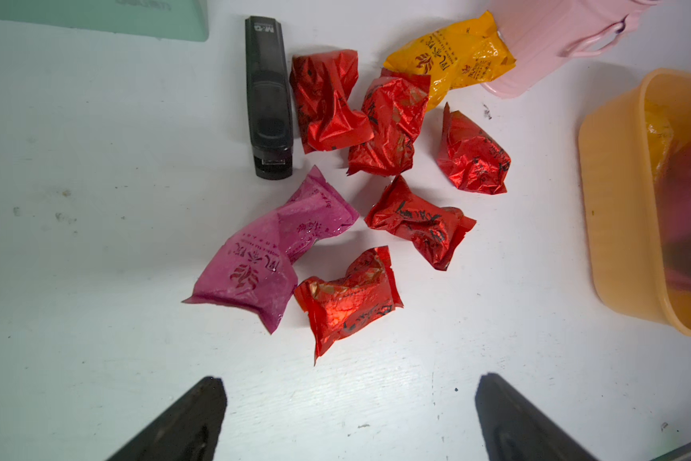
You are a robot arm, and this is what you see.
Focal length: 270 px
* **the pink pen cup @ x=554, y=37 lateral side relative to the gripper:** right
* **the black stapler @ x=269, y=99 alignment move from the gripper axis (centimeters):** 5.7 to the left, 8.3 up
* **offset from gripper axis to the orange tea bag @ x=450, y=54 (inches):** 3.1 to the right, 4.5 up
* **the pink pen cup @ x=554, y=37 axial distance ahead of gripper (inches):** 7.9
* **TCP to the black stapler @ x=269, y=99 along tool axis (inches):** 5.4
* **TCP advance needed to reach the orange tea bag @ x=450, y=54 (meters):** 0.197
